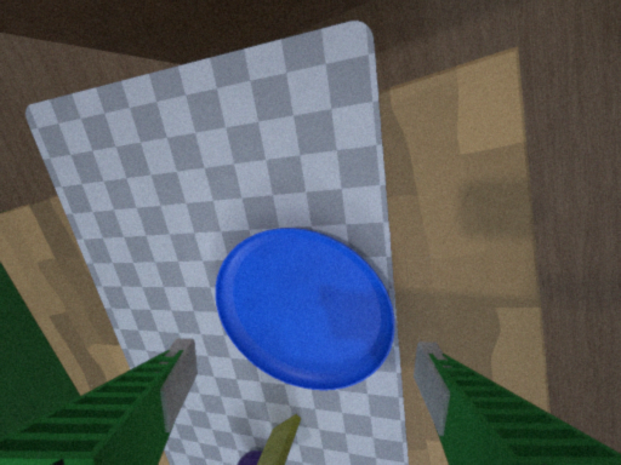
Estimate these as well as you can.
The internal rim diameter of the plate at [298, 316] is 0.15 m.
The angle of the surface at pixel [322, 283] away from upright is 90 degrees.
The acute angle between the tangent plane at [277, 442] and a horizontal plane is 90 degrees.
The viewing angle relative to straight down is 27 degrees.
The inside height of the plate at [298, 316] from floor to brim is 0.01 m.
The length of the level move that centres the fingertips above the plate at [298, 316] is 0.07 m.
